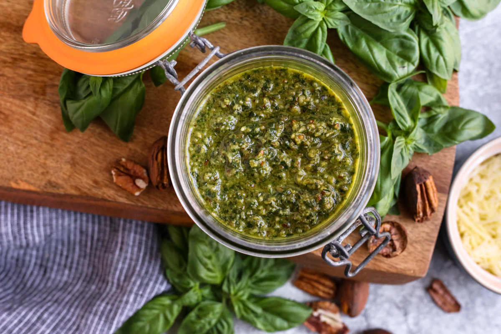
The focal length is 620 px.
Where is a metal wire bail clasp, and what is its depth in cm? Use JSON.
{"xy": [173, 63], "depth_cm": 29.6}
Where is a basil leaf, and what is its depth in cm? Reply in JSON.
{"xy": [381, 48], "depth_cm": 32.6}
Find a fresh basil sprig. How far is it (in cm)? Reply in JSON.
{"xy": [418, 132], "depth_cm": 33.3}
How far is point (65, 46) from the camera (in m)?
0.311
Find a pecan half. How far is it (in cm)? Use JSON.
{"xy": [421, 194], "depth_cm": 33.6}
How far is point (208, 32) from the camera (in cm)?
34.0
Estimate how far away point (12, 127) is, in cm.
34.8
